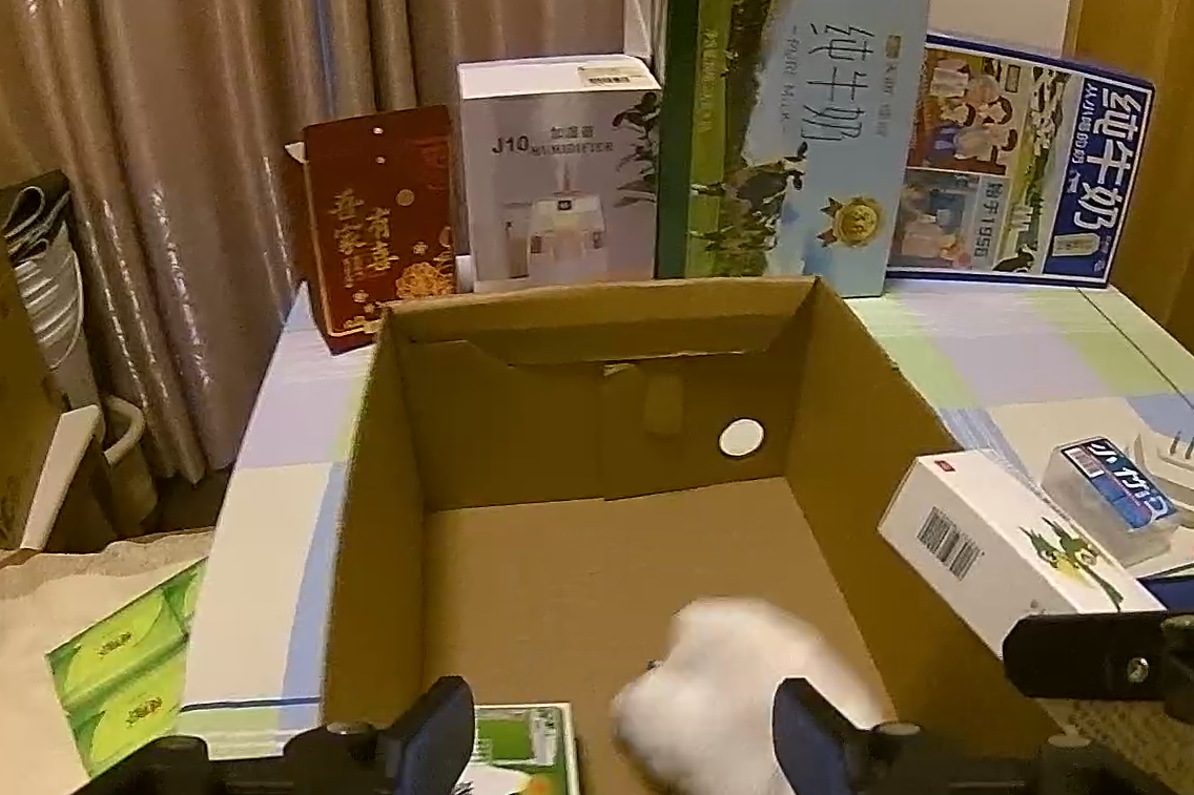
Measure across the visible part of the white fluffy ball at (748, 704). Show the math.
Actual size ≈ 8.5 cm
Edges: (673, 794), (815, 627)
Apparent size = √((815 - 673)² + (794 - 627)²) = 219 px
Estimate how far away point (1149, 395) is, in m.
0.54
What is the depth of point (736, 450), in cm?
43.0
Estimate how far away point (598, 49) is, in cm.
126.5
